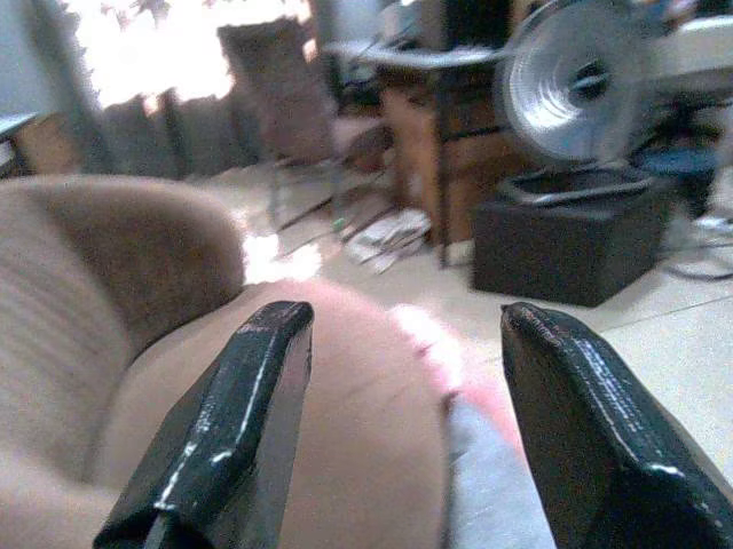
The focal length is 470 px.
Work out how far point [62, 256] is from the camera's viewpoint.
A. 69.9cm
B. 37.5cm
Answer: A
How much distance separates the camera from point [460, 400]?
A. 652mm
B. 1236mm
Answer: A
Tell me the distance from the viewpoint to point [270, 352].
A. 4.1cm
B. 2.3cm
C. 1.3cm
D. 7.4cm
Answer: D
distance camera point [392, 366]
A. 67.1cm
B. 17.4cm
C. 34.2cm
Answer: A
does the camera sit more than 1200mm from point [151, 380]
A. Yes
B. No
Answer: B
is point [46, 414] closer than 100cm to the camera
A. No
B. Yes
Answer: B
